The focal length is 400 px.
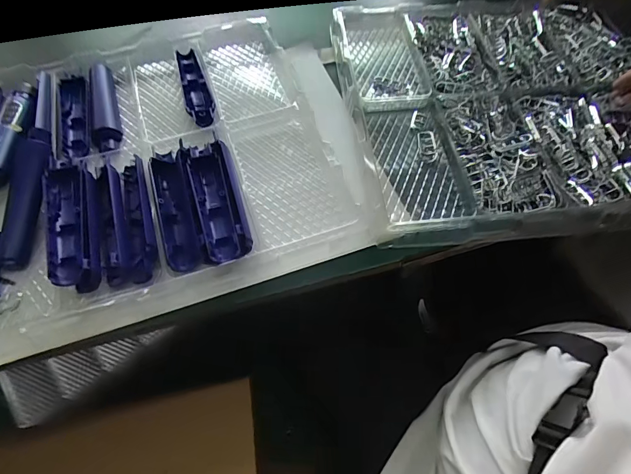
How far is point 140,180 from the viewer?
1.568ft

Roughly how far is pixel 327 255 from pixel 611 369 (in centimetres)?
26.1

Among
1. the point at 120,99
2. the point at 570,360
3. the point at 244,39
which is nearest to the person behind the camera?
the point at 570,360

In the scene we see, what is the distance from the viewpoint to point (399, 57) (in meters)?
0.562

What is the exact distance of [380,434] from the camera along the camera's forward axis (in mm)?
780

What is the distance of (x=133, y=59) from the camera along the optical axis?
620 millimetres

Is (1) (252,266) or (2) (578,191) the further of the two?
(2) (578,191)

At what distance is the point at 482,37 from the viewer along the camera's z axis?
1.897 ft

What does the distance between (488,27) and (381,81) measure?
192 mm

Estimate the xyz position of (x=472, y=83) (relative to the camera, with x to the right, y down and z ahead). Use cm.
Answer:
(21.5, -21.0, 55.1)

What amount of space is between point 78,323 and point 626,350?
0.483 meters

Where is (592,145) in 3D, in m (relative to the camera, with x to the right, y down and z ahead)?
(0.334, -0.111, 0.486)

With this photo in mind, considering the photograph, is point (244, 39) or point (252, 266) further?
point (244, 39)

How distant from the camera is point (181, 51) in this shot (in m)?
0.636

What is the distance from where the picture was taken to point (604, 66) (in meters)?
0.557

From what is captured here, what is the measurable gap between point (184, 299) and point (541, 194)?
408mm

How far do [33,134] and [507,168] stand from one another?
0.576 meters

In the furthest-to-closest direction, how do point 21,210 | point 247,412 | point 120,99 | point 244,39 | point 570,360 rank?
point 244,39, point 120,99, point 247,412, point 21,210, point 570,360

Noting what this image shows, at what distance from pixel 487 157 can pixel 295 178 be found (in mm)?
231

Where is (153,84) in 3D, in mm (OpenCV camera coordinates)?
(-248, -234, 617)

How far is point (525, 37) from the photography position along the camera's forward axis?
59.5cm

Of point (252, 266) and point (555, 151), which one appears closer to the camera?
point (252, 266)

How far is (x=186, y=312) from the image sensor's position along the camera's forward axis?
418mm
